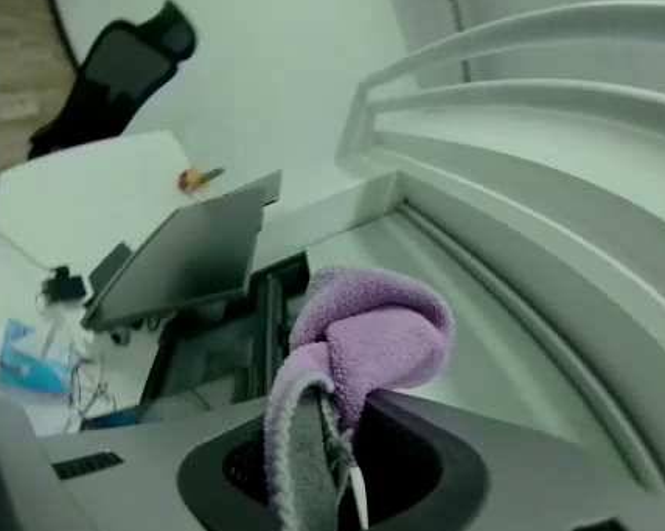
Give me the range from the camera to point (139, 357). In meters, please.

0.486 m

Quick one: depth of point (555, 249), in meters?

0.454 m

Between point (277, 239) and point (412, 424), what's the distance, in meters?

1.286 m

How far away from the viewer does point (277, 239) sit, in meters?

1.296 m

I'd like to know the distance between point (303, 98) and point (139, 357). In meters, please.

2.001 m

